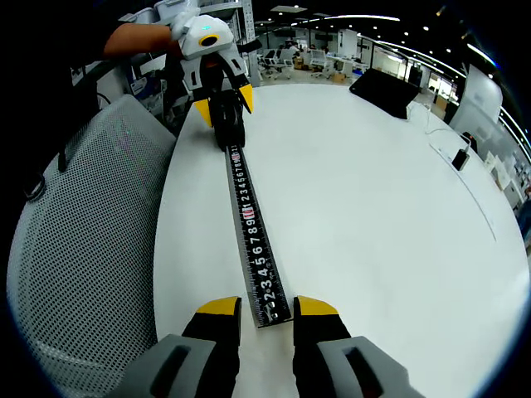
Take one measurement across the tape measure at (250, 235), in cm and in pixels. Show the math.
Physical span ≈ 2.7 cm
Endpoints: (237, 239), (265, 231)
Span in the image = √((265 - 237)² + (239 - 231)²) = 29 px
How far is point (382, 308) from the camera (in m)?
0.112
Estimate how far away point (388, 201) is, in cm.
17.6
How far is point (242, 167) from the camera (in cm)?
21.8
